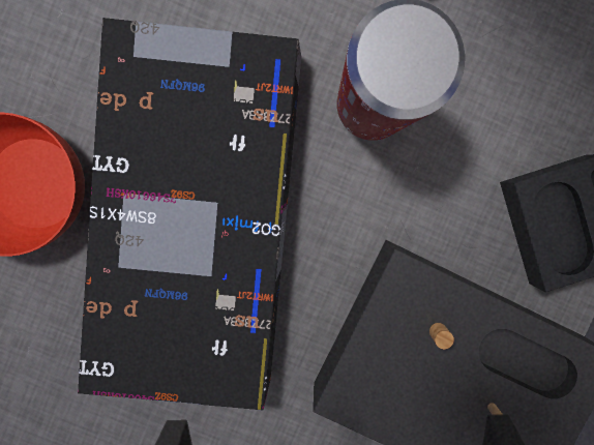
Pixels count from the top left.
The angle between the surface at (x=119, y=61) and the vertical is 90 deg.
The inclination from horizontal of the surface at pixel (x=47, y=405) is 0 deg.
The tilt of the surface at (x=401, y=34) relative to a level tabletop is 0 deg.
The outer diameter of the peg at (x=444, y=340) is 1.2 cm.
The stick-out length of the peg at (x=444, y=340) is 1.5 cm.
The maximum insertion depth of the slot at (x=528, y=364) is 1.1 cm.
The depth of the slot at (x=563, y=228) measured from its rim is 0.8 cm.
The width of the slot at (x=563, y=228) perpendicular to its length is 3.4 cm.
